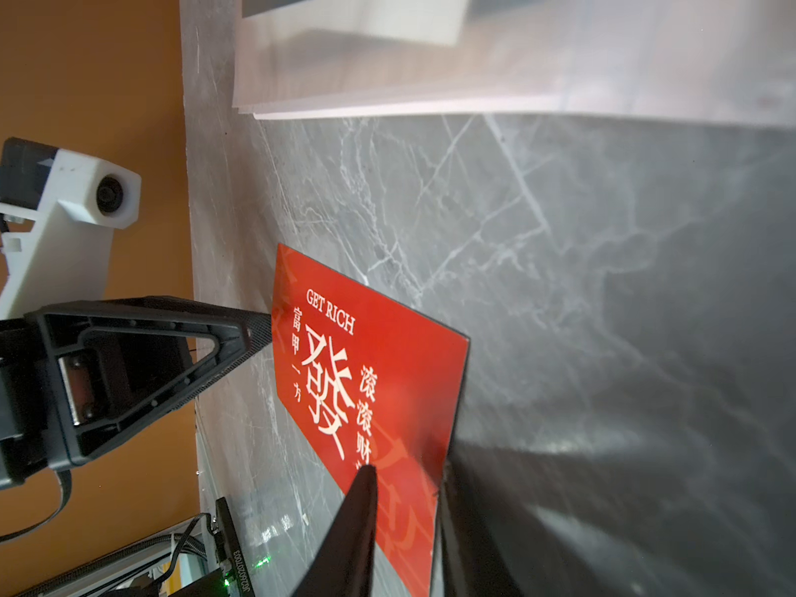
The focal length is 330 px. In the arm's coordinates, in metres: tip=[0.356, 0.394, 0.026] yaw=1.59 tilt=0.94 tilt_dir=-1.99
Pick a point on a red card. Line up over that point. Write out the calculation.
Red card: at (368, 363)
Where the gripper would land: (434, 468)
Offset right in the picture ≈ -0.036 m
Offset up in the picture ≈ 0.022 m
Picture right, in the arm's axes = (cos(yaw), sin(yaw)) = (cos(1.59), sin(1.59)) = (-0.019, 1.000)
Picture up, in the arm's axes = (-sin(yaw), cos(yaw)) = (-1.000, -0.019)
Move = offset right × picture right + offset up × picture up = -0.036 × (-0.019, 1.000) + 0.022 × (-1.000, -0.019) = (-0.021, -0.036) m
New position = tip + move = (0.356, 0.394) + (-0.021, -0.036) = (0.335, 0.358) m
Distance to move = √((-0.021)² + (-0.036)²) = 0.042 m
Lined up already (within 0.02 m)? 0.042 ≥ 0.02, so no
